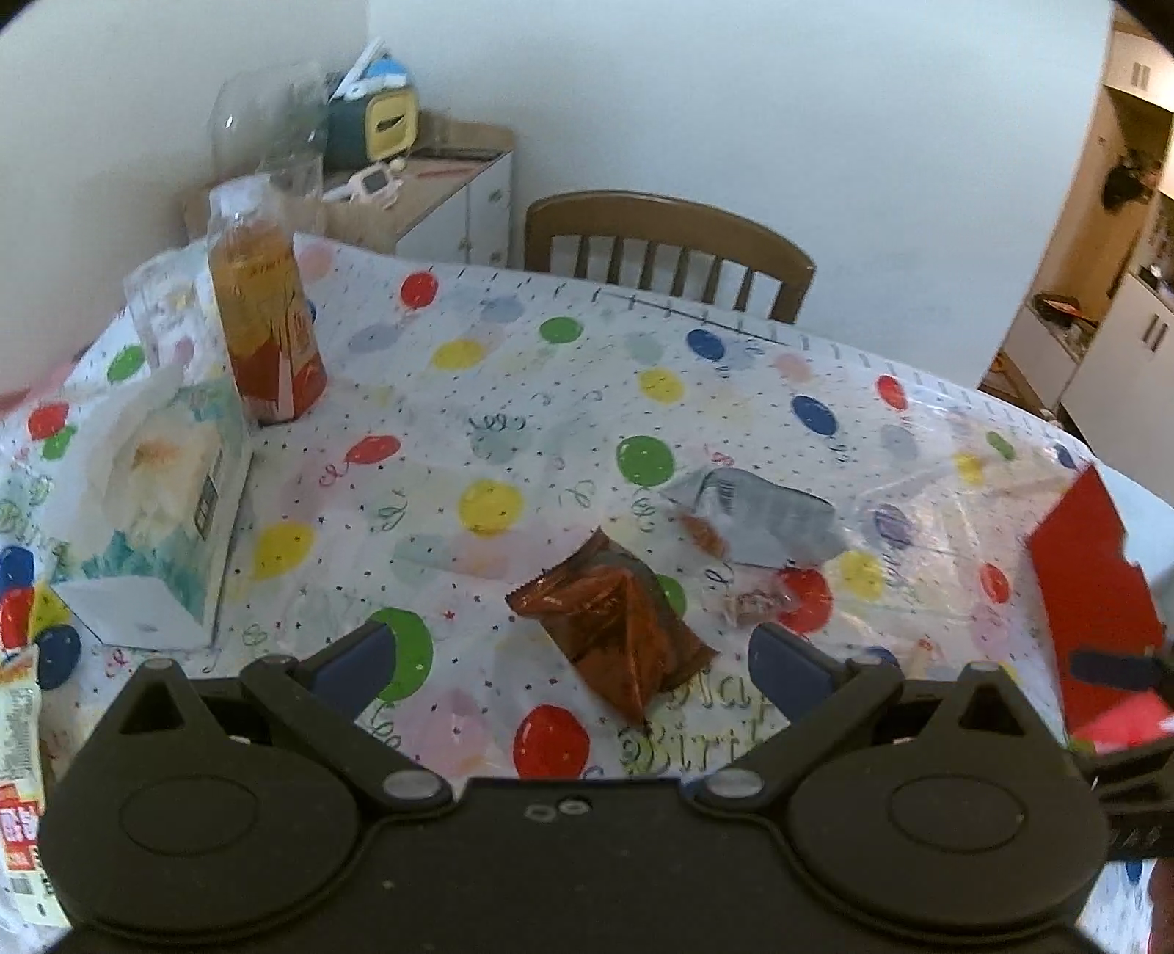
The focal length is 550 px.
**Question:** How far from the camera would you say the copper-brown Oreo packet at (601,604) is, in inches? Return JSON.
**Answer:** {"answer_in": 9.8}

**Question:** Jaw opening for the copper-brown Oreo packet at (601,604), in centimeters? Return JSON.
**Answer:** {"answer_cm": 5.8}

